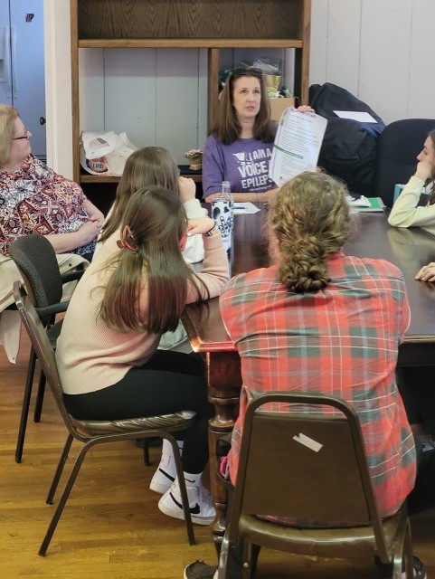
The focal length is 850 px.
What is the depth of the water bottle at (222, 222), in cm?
278.7
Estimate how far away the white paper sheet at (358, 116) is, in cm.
479.7
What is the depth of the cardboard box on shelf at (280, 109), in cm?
459.4
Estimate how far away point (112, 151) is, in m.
4.633
